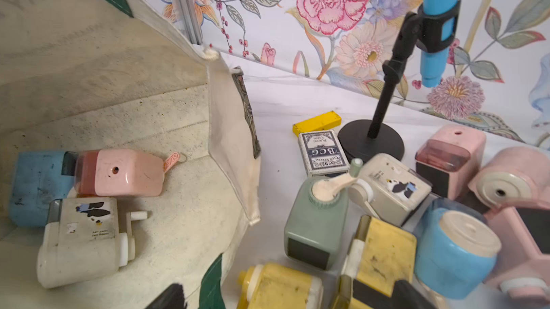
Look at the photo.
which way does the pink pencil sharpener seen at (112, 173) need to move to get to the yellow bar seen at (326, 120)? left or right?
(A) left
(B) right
B
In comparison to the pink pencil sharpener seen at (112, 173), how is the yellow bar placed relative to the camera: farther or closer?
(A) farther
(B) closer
A
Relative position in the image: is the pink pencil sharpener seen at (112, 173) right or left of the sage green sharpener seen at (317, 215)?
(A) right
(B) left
B
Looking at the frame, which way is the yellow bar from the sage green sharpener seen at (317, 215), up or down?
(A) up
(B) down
A
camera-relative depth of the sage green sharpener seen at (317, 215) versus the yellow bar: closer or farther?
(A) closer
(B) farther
A
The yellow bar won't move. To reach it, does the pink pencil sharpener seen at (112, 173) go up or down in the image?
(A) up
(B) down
A
